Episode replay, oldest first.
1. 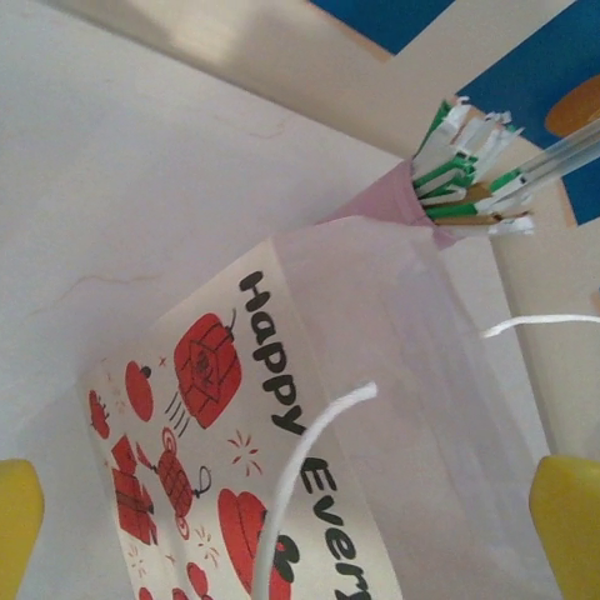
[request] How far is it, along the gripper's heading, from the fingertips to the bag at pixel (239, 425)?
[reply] Approx. 4.0 inches.
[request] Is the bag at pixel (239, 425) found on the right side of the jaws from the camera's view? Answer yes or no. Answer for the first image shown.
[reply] No.
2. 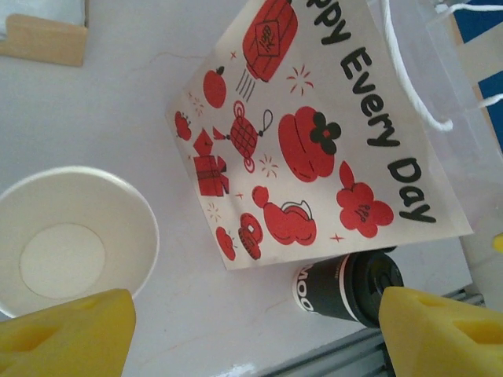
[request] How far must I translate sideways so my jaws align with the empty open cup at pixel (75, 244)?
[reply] Left 6.4 inches.
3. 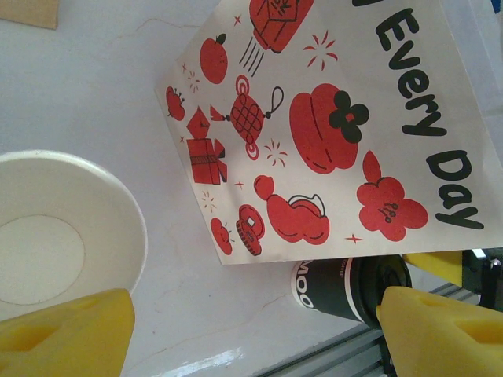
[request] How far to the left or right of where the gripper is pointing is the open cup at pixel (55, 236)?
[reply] Left 6.2 inches.
